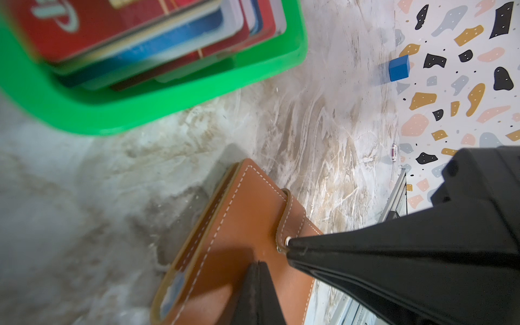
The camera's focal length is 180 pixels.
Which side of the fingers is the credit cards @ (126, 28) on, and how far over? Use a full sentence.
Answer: The TCP must translate sideways to align with the credit cards @ (126, 28), by 3.5 centimetres left.
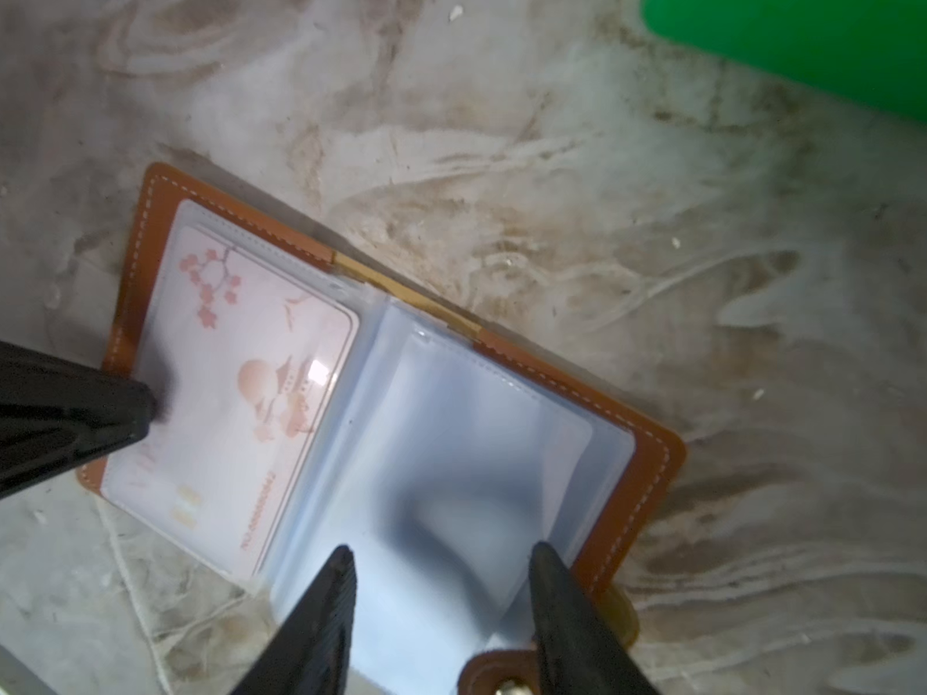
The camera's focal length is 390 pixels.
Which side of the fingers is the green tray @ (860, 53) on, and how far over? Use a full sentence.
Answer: The TCP must translate sideways to align with the green tray @ (860, 53), by 8.9 centimetres right.
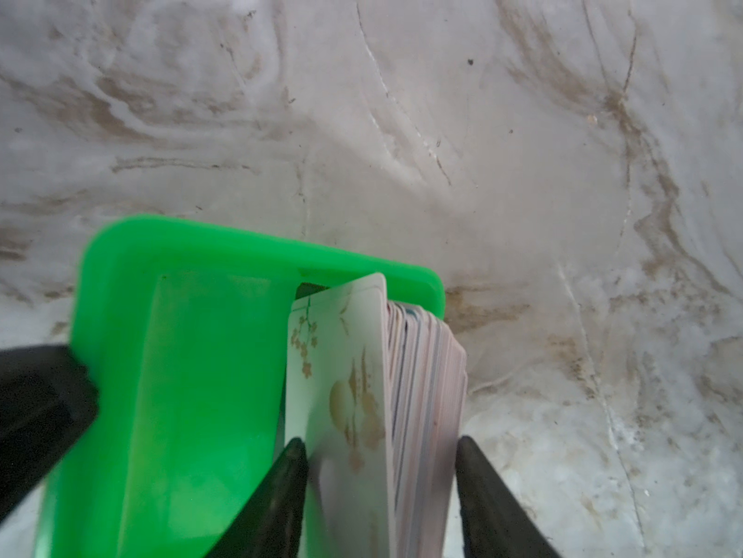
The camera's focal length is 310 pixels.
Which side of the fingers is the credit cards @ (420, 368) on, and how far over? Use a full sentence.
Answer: The TCP must translate sideways to align with the credit cards @ (420, 368), by 1.1 centimetres right.
